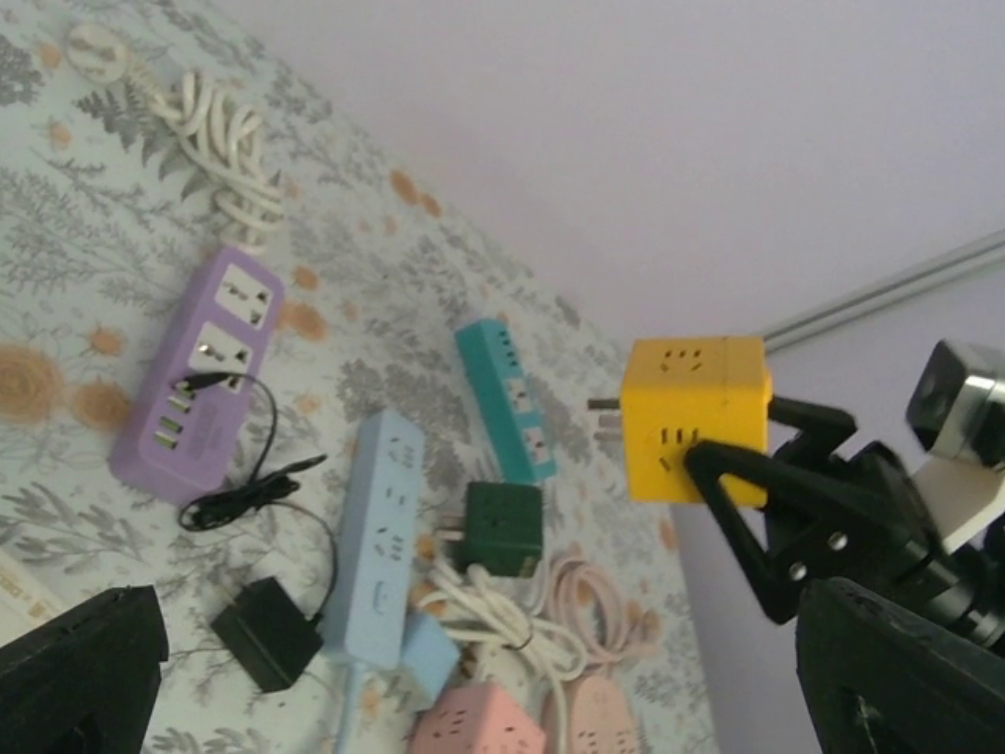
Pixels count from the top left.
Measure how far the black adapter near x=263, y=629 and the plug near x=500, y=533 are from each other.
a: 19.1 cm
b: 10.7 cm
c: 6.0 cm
a
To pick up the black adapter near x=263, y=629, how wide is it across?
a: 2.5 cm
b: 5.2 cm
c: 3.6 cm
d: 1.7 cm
b
